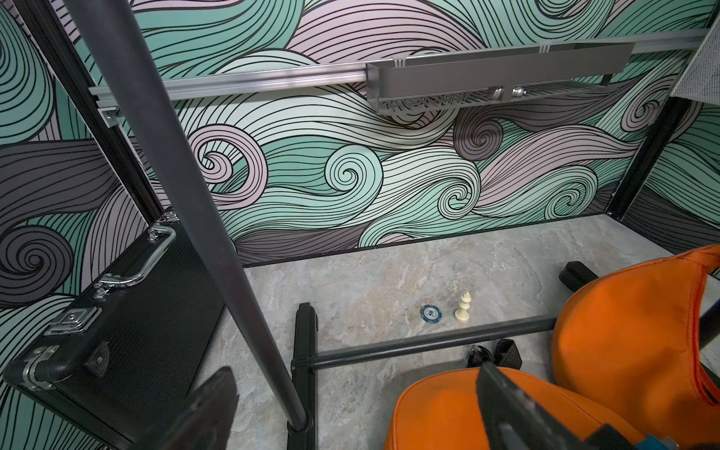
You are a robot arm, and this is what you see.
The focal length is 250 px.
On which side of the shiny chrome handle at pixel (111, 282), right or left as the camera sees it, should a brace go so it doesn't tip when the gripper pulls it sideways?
Right
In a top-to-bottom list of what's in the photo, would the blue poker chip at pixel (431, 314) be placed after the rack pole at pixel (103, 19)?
Yes
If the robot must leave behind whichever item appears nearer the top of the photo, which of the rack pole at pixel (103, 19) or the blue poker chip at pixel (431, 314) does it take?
The blue poker chip
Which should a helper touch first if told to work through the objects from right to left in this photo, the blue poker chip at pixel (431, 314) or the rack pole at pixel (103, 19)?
The blue poker chip
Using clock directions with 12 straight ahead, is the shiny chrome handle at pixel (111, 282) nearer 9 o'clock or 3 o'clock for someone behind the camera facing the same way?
9 o'clock
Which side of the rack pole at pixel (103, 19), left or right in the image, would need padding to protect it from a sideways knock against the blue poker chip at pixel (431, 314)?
Right
